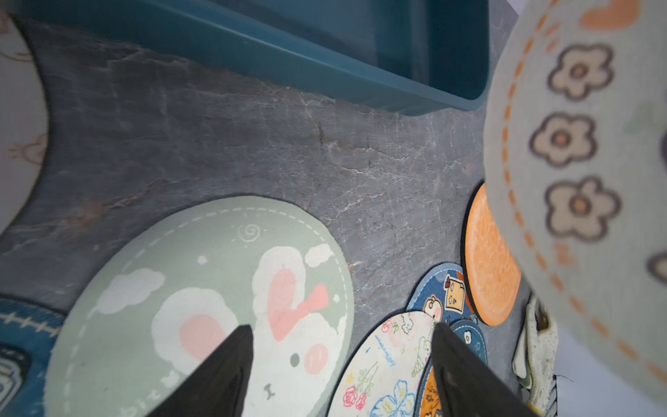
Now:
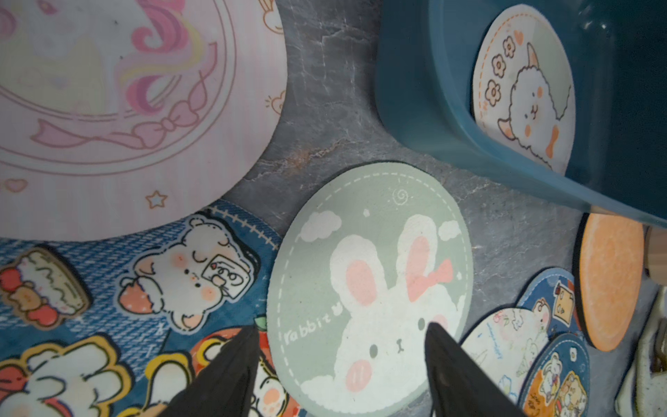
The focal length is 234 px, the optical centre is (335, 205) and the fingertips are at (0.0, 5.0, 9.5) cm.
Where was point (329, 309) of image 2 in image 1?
[157, 383]
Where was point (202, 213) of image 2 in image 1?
out of view
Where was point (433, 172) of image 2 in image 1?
[292, 198]
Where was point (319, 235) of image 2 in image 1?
[130, 300]
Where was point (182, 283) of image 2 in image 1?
out of view
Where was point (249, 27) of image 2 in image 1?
out of view
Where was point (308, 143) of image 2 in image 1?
[100, 193]
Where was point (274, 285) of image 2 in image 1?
[56, 382]
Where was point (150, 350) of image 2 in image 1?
out of view
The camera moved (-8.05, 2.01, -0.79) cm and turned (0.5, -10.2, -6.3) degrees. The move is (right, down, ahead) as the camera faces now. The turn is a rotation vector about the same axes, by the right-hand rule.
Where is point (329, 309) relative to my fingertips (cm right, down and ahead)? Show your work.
In image 1: (157, 383)
Lens distortion: small
Corrected for the turn = (157, 383) rotated by (-0.5, 10.2, 6.3) degrees = (199, 350)
Shift in x = 199 - 329 = -130 px
Pixels from centre = 199 - 335 = -136 px
Depth = (focal length · move right - pixels from centre · move ahead) / shift = (234 · (-8.05) - (-136) · (-0.79)) / (-130) = (-1883.7 - 107.44) / (-130) = -1991.14 / (-130) = 15.3 cm
Right of the camera ≈ -0.4 cm
Down from the camera ≈ 6.4 cm
Offset = (right, down, depth) - fingertips = (-0.4, 6.4, 15.3) - (0.0, 5.0, 9.5) = (-0.4, 1.4, 5.8) cm
Between the fingers? no
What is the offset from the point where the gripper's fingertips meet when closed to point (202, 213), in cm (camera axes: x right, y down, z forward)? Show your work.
In image 1: out of view, so can't triangulate
Depth ≈ 12.5 cm
Right of the camera = (x - centre x) · depth / focal length = (202 - 335) · 12.5 / 234 = -7.1 cm
Down from the camera = (y - centre y) · depth / focal length = (213 - 205) · 12.5 / 234 = 0.4 cm
Offset = (right, down, depth) - fingertips = (-7.1, 0.4, 12.5) - (0.0, 5.0, 9.5) = (-7.1, -4.6, 3.0) cm
Between the fingers? no
